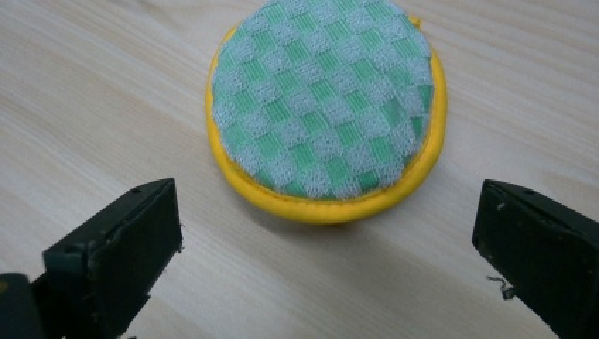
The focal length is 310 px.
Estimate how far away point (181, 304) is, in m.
0.15
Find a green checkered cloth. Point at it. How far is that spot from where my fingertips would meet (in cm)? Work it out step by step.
Where the fingertips would meet: pixel (323, 187), depth ≈ 11.2 cm
Green checkered cloth: pixel (322, 88), depth ≈ 13.6 cm
Forward = object depth − fingertip depth = 13.6 − 11.2 = 2.4 cm
Right of the fingertips ≈ 0.2 cm
Down from the fingertips ≈ -4.2 cm
Straight-line distance = √(forward² + right² + down²) = √(2.4² + 0.2² + (-4.2)²) = 4.8 cm
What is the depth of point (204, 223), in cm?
15.6
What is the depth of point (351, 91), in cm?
13.4
